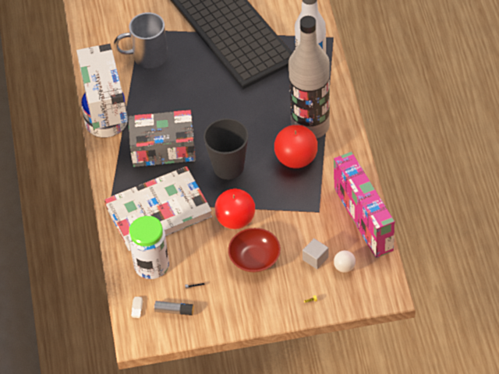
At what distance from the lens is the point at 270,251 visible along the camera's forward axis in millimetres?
3114

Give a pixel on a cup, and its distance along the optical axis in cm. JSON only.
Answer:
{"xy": [227, 146], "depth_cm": 323.6}

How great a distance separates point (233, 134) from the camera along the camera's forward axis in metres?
3.21

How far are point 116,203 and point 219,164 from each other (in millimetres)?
208

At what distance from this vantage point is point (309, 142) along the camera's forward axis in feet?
10.44

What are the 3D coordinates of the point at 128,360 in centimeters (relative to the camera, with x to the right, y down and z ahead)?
(-21.6, 31.0, 299.9)

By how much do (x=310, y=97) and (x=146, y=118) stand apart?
1.063 ft

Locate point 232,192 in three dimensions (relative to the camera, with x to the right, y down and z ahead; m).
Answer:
(-0.031, 0.009, 3.121)

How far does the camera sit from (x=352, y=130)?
10.761 ft

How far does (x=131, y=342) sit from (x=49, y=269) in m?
1.07

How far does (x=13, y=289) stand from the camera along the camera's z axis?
3.52 metres

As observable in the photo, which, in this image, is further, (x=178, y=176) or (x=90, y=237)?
(x=90, y=237)

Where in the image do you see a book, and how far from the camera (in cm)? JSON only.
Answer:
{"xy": [161, 202], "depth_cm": 317.1}

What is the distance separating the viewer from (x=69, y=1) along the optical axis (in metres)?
3.52

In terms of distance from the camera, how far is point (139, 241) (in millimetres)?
3001

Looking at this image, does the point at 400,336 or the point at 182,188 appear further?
the point at 400,336

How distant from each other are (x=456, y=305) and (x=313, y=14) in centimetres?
101.5

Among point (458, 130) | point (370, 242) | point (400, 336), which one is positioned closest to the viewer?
point (370, 242)

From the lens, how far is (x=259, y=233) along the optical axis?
10.244ft
